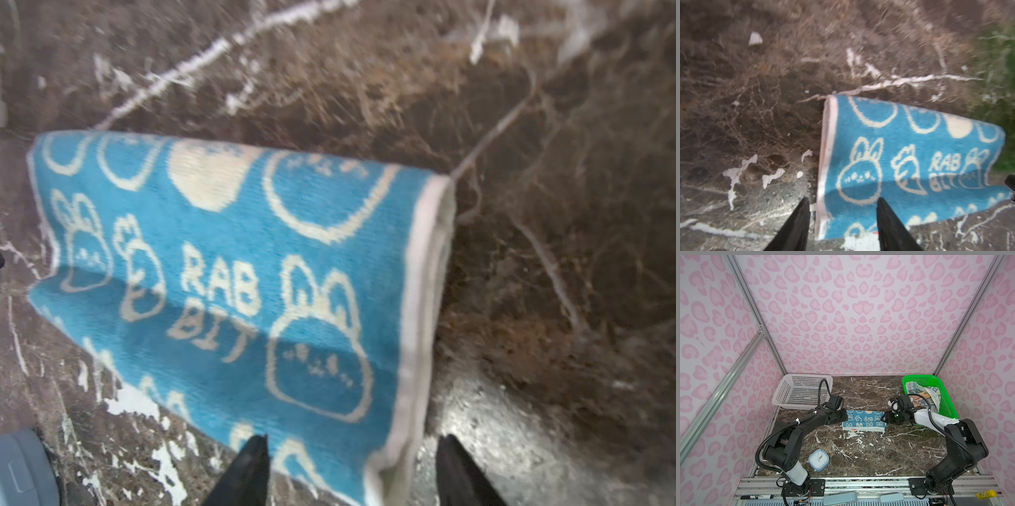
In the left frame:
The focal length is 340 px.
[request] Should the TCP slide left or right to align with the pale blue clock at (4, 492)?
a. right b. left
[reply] b. left
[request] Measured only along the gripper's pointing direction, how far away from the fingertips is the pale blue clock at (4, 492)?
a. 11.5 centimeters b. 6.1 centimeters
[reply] a. 11.5 centimeters
